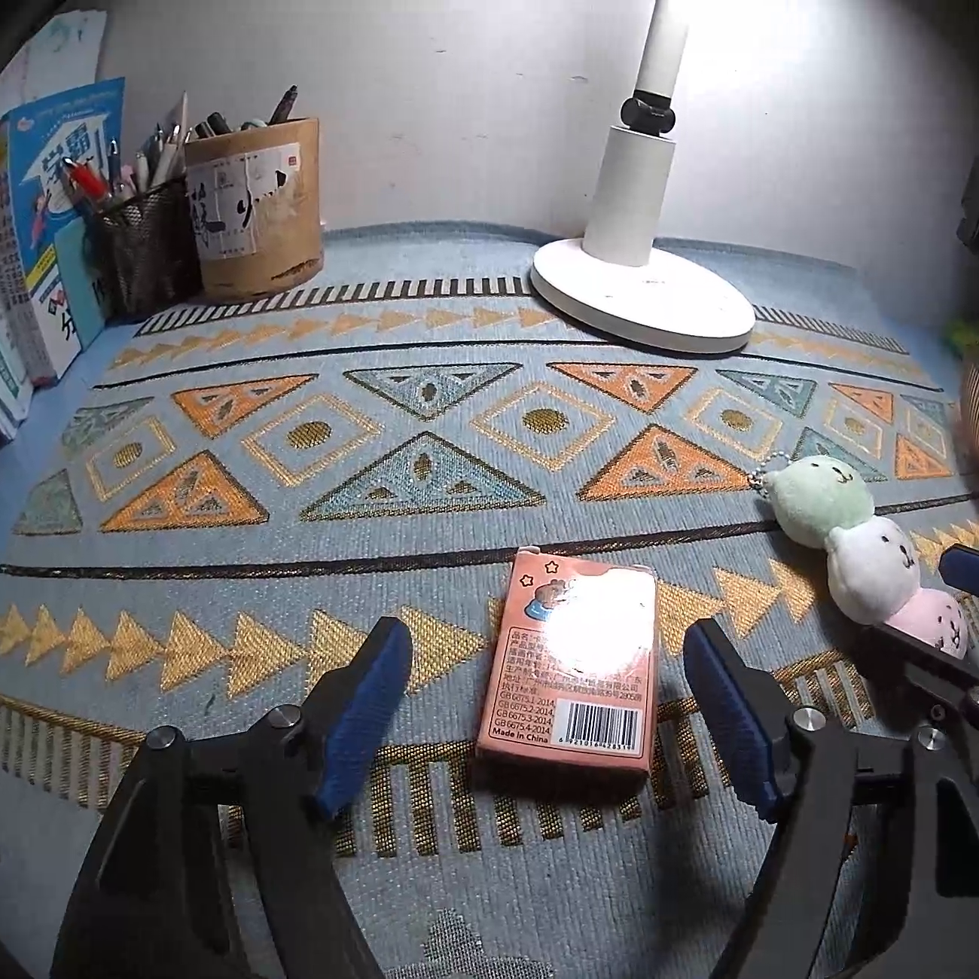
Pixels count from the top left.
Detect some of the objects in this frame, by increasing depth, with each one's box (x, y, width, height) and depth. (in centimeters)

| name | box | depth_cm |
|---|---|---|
| pink cardboard box | [477, 548, 180, 227] | 10.4 |
| brown pen holder | [185, 118, 139, 184] | 19.3 |
| white desk lamp | [531, 0, 224, 354] | 27.1 |

